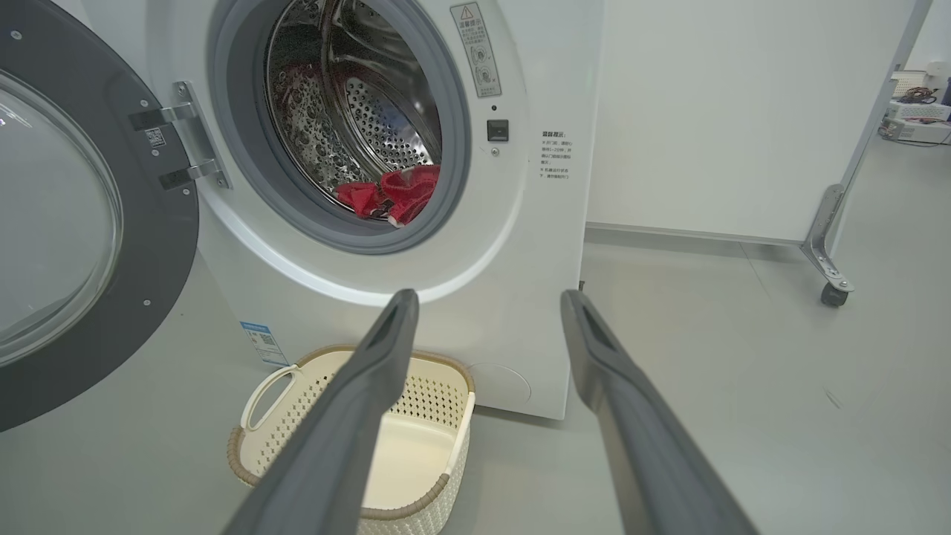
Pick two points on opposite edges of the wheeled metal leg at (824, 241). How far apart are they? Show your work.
Real span ~ 23.3 cm
Endpoints: (821, 201), (830, 306)
Span in pixels = sqrt((830 - 821)**2 + (306 - 201)**2) = 105 px
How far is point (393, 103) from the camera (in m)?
0.690
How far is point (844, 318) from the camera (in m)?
0.716
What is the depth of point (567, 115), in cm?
30.9
